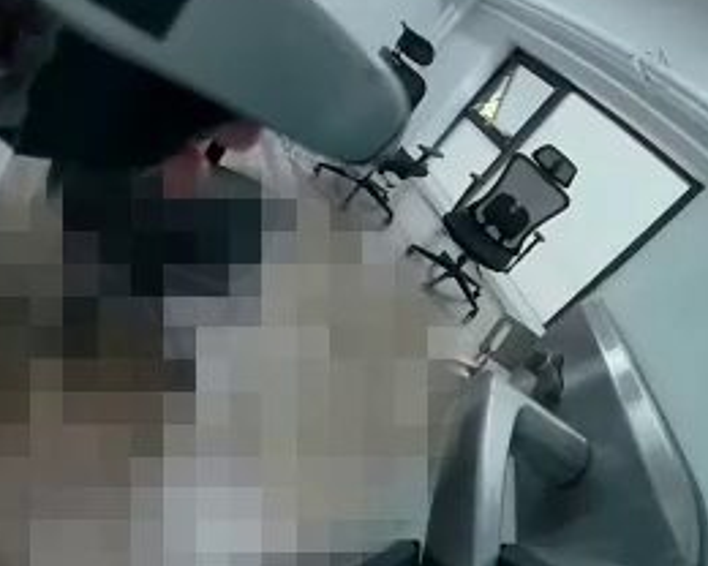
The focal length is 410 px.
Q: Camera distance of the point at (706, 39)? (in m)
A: approximately 2.030 m
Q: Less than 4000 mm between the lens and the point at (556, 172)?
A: yes
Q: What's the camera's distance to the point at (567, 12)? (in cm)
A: approximately 276.0 cm
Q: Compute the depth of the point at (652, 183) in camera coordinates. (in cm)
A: approximately 247.8 cm
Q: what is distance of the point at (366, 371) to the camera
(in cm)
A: approximately 170.9 cm
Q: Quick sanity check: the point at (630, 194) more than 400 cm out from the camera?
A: no
